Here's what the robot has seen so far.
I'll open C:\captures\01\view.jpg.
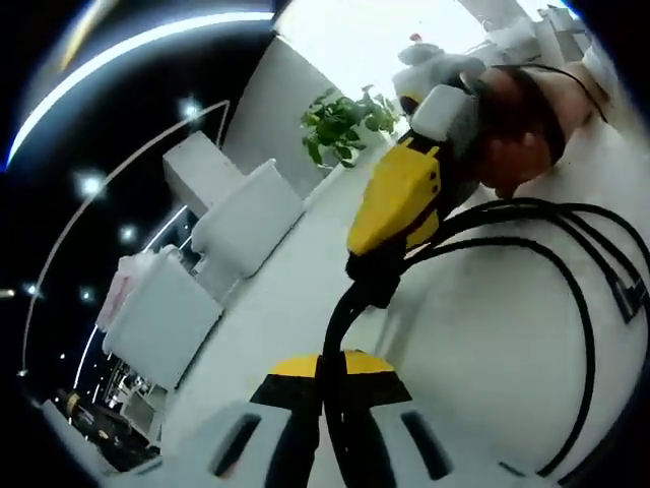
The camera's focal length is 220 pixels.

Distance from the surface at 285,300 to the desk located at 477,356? Around 271 mm
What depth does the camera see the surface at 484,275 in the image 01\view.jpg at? Around 104 mm
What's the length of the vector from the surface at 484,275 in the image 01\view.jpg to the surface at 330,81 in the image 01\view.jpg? Around 2742 mm
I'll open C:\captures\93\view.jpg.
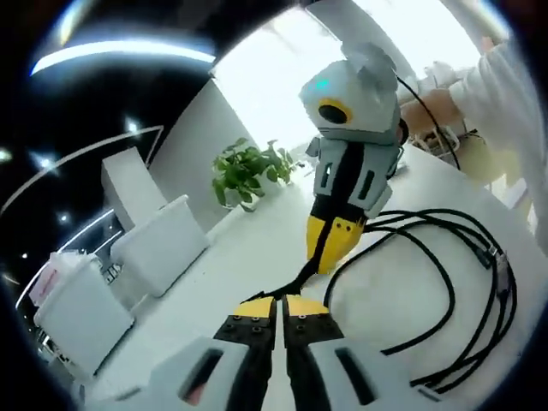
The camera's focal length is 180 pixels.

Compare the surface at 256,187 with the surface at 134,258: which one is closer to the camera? The surface at 134,258
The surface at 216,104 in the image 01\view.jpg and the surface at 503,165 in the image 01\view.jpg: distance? Around 3746 mm
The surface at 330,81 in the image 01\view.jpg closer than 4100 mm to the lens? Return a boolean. True
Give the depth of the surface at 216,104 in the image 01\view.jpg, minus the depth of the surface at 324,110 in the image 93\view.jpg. 2315 mm
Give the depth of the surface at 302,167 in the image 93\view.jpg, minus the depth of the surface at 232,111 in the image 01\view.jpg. -1818 mm
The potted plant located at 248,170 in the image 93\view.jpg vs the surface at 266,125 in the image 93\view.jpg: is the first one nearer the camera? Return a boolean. True
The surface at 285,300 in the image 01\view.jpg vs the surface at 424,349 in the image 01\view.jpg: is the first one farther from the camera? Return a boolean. True
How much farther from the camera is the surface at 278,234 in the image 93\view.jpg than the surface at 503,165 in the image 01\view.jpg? 315 mm
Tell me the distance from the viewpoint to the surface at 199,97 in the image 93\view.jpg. Around 2404 mm
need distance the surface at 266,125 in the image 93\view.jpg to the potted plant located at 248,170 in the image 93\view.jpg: Around 1855 mm
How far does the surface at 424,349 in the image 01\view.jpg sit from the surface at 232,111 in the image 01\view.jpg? Around 4243 mm
